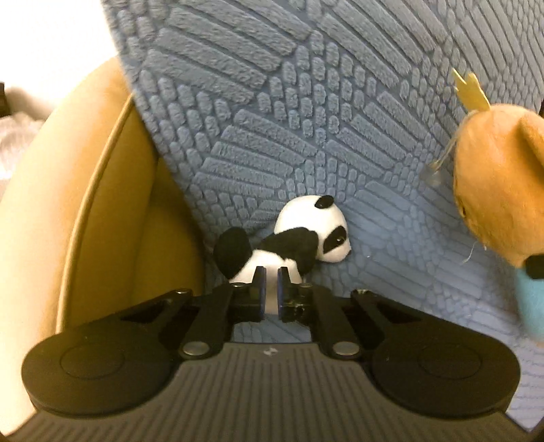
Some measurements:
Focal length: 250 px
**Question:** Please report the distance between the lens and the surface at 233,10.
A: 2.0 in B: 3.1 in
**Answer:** B: 3.1 in

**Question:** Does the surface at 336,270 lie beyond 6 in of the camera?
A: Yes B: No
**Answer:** A: Yes

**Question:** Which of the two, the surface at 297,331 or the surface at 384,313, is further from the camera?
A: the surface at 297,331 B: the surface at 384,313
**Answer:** A: the surface at 297,331

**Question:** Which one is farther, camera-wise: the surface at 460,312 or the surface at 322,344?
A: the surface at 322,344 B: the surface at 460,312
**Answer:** B: the surface at 460,312

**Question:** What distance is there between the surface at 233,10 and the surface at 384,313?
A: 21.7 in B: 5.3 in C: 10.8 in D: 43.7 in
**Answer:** B: 5.3 in

